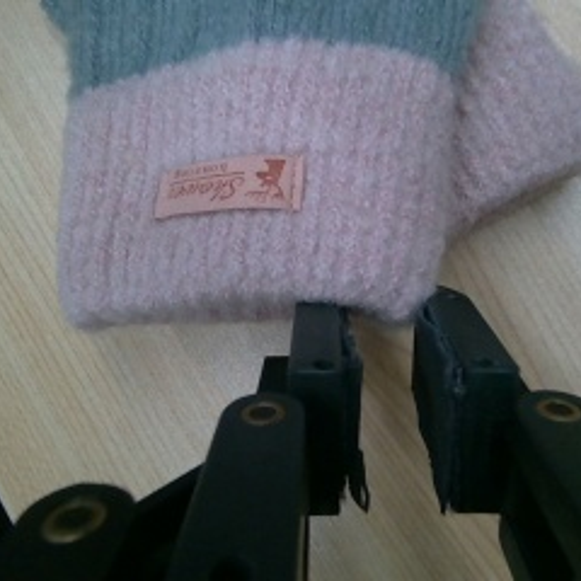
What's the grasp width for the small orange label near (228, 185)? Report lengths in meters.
0.011 meters
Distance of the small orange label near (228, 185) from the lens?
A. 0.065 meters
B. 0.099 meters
B
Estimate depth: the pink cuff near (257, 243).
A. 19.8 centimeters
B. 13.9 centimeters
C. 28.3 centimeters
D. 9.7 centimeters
D
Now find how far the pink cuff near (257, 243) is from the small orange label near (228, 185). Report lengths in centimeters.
1.3 centimeters
